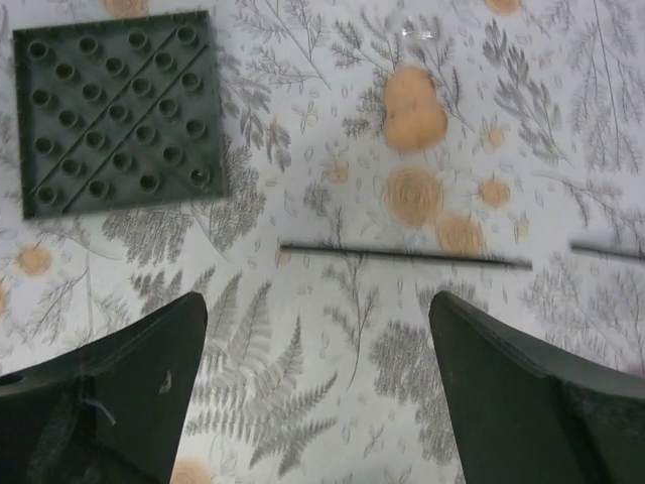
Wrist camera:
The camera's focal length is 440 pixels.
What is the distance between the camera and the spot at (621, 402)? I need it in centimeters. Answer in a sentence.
From the lens, the spot at (621, 402) is about 5.5cm away.
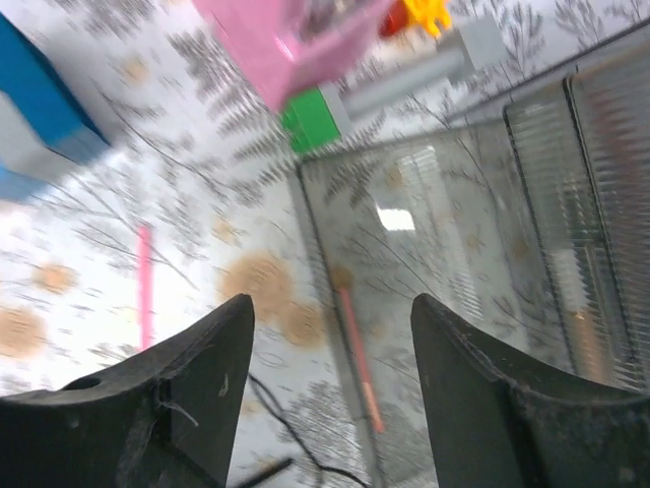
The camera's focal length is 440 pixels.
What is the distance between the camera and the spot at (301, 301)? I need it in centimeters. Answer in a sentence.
From the lens, the spot at (301, 301) is about 29.6cm away.
